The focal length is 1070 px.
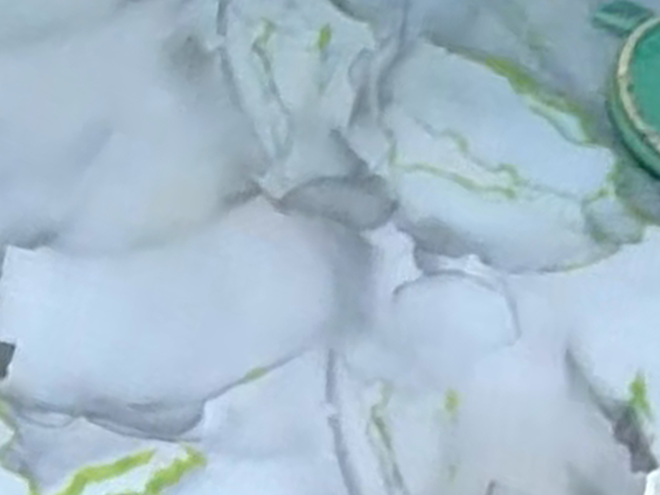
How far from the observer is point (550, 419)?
627mm

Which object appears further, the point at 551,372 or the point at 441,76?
the point at 441,76

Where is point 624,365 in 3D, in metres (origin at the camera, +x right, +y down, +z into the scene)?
(0.174, 0.071, 0.652)

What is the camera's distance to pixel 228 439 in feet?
1.965

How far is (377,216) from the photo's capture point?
2.231 feet

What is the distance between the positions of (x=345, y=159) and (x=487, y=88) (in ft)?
0.384

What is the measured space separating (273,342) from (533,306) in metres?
0.161

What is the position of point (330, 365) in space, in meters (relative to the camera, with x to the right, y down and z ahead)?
(0.000, 0.069, 0.629)

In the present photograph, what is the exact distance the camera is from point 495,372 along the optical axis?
639mm

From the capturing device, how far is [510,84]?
0.747 metres

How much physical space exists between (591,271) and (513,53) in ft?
0.566

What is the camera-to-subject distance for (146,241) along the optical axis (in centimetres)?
65.5

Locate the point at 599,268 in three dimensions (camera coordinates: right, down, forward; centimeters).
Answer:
(16.6, 1.3, 68.2)

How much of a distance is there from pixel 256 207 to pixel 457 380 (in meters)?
0.165

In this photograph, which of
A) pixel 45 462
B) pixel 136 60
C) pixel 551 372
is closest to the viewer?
pixel 45 462

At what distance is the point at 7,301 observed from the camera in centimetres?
61.6

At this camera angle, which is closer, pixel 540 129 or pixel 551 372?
pixel 551 372

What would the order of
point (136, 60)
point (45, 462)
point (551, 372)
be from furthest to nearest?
point (136, 60) > point (551, 372) > point (45, 462)

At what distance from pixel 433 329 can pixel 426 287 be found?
0.028 meters

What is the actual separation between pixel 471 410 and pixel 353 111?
0.215m

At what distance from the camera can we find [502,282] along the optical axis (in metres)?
0.668

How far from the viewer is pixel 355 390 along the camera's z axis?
2.045 feet

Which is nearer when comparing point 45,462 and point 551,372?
point 45,462
